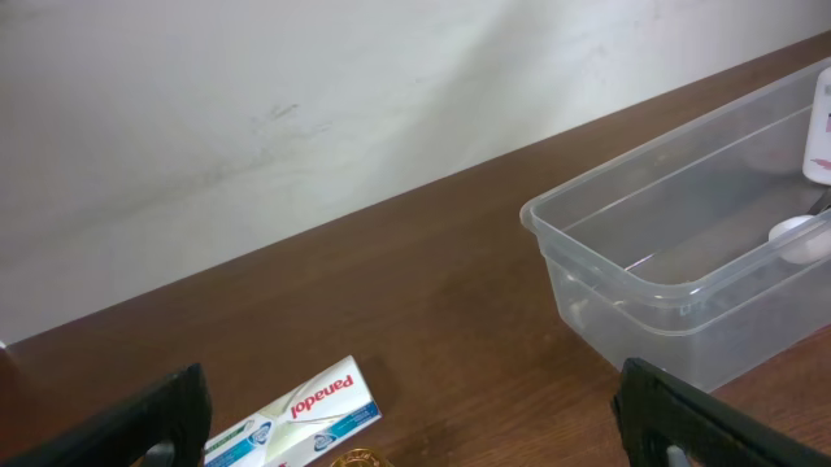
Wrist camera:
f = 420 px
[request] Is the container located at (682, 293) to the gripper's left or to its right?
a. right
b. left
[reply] a
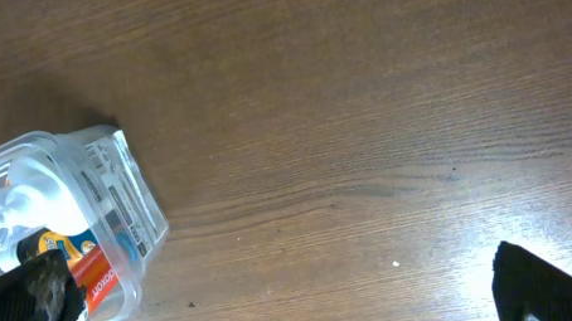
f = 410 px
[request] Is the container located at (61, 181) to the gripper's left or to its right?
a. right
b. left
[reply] b
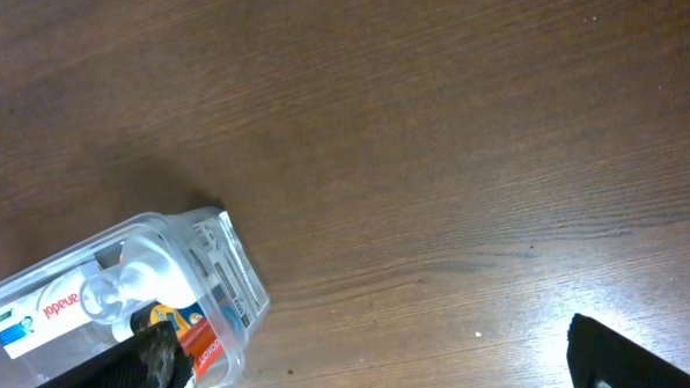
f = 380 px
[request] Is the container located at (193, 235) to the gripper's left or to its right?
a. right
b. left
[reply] b
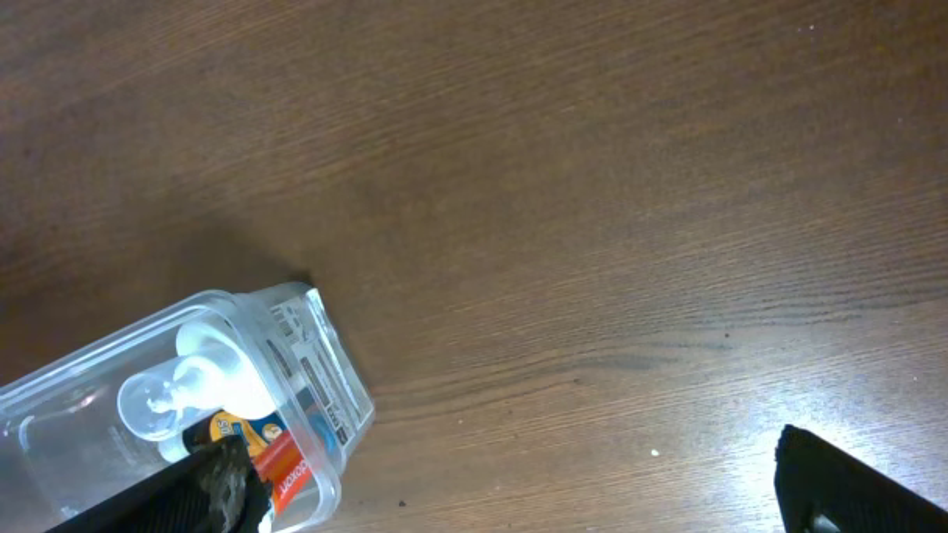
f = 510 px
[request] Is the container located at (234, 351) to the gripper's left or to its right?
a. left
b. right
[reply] a
